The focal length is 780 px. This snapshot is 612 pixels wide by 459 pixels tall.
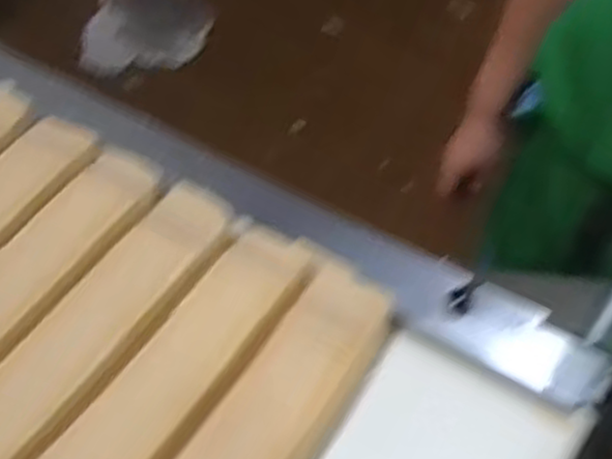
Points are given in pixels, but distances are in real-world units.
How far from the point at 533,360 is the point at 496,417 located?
66 mm

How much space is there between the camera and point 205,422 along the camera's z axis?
63.8 cm

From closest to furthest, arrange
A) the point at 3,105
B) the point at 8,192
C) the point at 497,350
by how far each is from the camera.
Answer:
the point at 497,350 < the point at 8,192 < the point at 3,105

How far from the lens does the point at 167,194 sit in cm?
81.9

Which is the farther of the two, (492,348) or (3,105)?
(3,105)

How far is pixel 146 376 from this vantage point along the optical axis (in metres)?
0.68

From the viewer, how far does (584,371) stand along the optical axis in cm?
68.5

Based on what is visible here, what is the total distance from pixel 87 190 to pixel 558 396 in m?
0.51

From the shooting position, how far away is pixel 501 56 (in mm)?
872

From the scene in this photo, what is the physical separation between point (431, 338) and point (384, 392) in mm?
69

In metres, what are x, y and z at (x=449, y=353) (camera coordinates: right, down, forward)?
(0.135, 0.116, 0.713)

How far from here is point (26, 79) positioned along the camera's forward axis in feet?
3.54

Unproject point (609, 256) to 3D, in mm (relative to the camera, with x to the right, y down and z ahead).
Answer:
(314, 28, 788)

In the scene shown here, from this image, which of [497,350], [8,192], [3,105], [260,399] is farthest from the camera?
[3,105]

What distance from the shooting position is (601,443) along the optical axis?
1.45 m

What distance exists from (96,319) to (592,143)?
1.586ft

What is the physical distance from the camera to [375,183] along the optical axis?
2173mm

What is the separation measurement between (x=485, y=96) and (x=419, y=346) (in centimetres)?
33.4

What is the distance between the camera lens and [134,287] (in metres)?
0.73

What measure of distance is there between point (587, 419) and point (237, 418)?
1.018 feet

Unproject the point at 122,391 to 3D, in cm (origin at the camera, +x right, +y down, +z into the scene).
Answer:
(-15.6, 13.9, 66.7)

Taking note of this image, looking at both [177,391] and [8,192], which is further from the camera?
[8,192]

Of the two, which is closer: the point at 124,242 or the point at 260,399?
the point at 260,399
